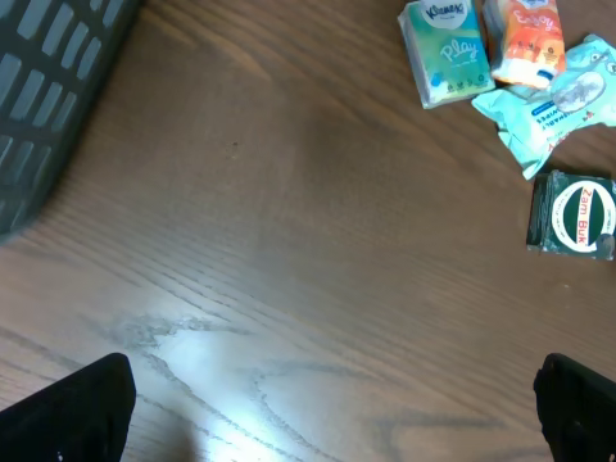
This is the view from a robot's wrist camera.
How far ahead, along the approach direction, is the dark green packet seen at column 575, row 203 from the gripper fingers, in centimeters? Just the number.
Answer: 22.9
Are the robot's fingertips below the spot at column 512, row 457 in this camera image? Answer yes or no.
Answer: no
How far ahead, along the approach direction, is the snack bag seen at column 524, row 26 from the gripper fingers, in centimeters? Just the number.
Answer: 25.2
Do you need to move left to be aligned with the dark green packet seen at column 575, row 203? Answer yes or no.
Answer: no
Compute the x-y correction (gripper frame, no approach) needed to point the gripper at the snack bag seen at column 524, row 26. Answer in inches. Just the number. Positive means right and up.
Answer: 5.3, 2.9
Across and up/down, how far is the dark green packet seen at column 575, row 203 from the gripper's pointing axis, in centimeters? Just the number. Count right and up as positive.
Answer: 19.0, -5.0
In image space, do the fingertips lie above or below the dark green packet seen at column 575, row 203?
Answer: below
